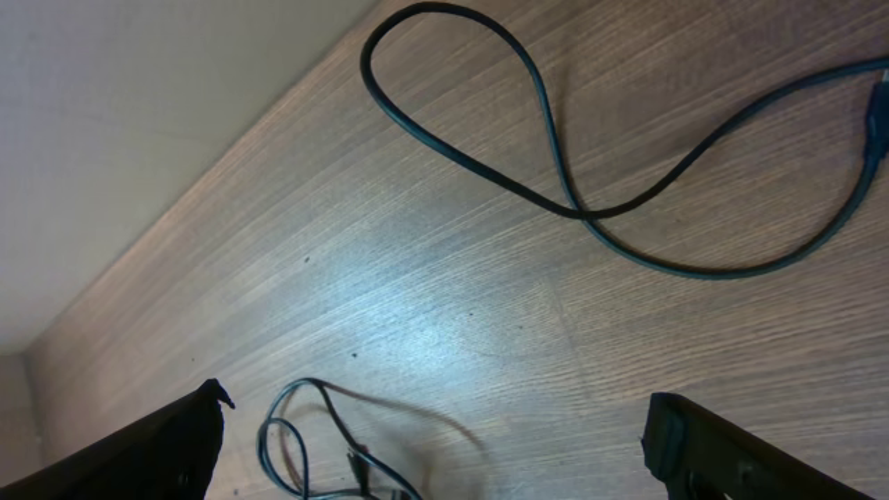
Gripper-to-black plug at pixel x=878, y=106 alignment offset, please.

right by 23.0 centimetres, up by 4.2 centimetres

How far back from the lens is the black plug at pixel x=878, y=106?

23.6 centimetres

